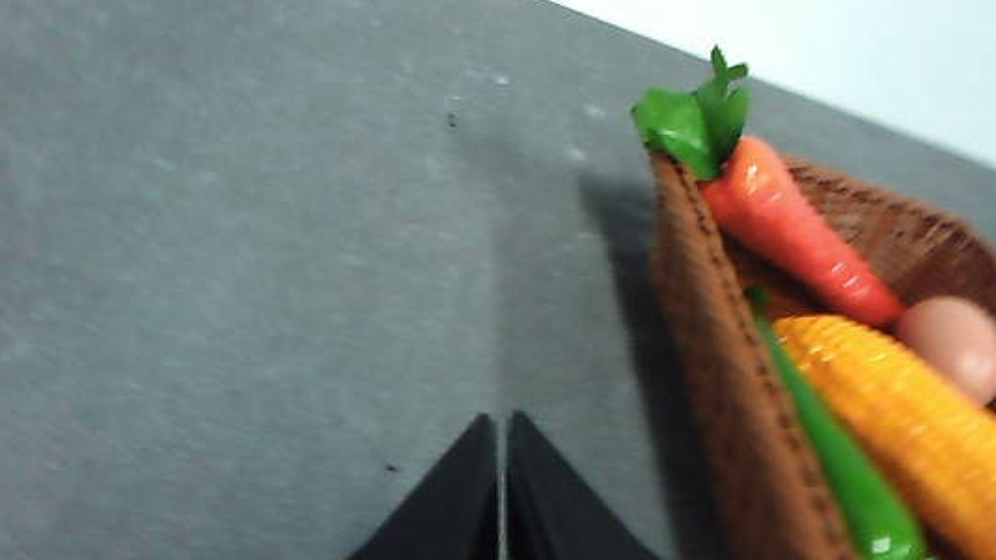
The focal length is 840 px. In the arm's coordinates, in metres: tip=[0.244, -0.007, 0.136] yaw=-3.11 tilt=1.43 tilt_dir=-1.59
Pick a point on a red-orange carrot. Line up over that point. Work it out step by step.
Red-orange carrot: pixel (797, 234)
Going straight down, the gripper lands: below the picture
Offset right in the picture ≈ 0.164 m
Offset up in the picture ≈ 0.249 m
Picture right, in the arm's axes = (cos(yaw), sin(yaw)) = (cos(-3.11), sin(-3.11)) = (-1.000, -0.032)
Picture up, in the arm's axes = (-sin(yaw), cos(yaw)) = (0.032, -1.000)
Move = offset right × picture right + offset up × picture up = 0.164 × (-1.000, -0.032) + 0.249 × (0.032, -1.000) = (-0.156, -0.254) m
Target = tip + move = (0.244, -0.007) + (-0.156, -0.254) = (0.088, -0.261) m
Distance to move = √((-0.156)² + (-0.254)²) = 0.298 m
Lined up to begin with (within 0.02 m)? 0.298 ≥ 0.02, so no
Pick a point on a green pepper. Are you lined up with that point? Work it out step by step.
Green pepper: pixel (853, 484)
Going straight down, the gripper lands: below the picture
Offset right in the picture ≈ 0.147 m
Offset up in the picture ≈ 0.108 m
Picture right, in the arm's axes = (cos(yaw), sin(yaw)) = (cos(-3.11), sin(-3.11)) = (-1.000, -0.032)
Picture up, in the arm's axes = (-sin(yaw), cos(yaw)) = (0.032, -1.000)
Move = offset right × picture right + offset up × picture up = 0.147 × (-1.000, -0.032) + 0.108 × (0.032, -1.000) = (-0.144, -0.113) m
Target = tip + move = (0.244, -0.007) + (-0.144, -0.113) = (0.100, -0.120) m
Distance to move = √((-0.144)² + (-0.113)²) = 0.183 m
Lined up (within 0.02 m)? 0.183 ≥ 0.02, so no
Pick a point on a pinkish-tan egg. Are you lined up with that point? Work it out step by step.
Pinkish-tan egg: pixel (955, 346)
Going straight down, the gripper lands: below the picture
Offset right in the picture ≈ 0.233 m
Offset up in the picture ≈ 0.207 m
Picture right, in the arm's axes = (cos(yaw), sin(yaw)) = (cos(-3.11), sin(-3.11)) = (-1.000, -0.032)
Picture up, in the arm's axes = (-sin(yaw), cos(yaw)) = (0.032, -1.000)
Move = offset right × picture right + offset up × picture up = 0.233 × (-1.000, -0.032) + 0.207 × (0.032, -1.000) = (-0.226, -0.214) m
Target = tip + move = (0.244, -0.007) + (-0.226, -0.214) = (0.018, -0.221) m
Distance to move = √((-0.226)² + (-0.214)²) = 0.311 m
Lined up (within 0.02 m)? 0.311 ≥ 0.02, so no
